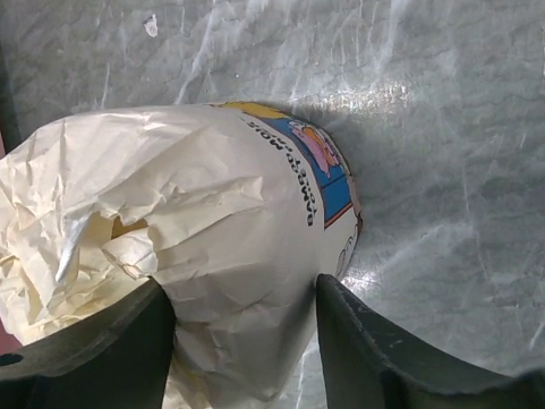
the spot at <81, 172> camera distance: 4.8 inches
lens-to-spot at <299, 270> distance: 5.4 inches
camera-to-spot at <275, 350> distance: 5.1 inches
the spot at <356, 239> camera range: 8.3 inches
measured depth of the spot at <321, 300>: 5.4 inches
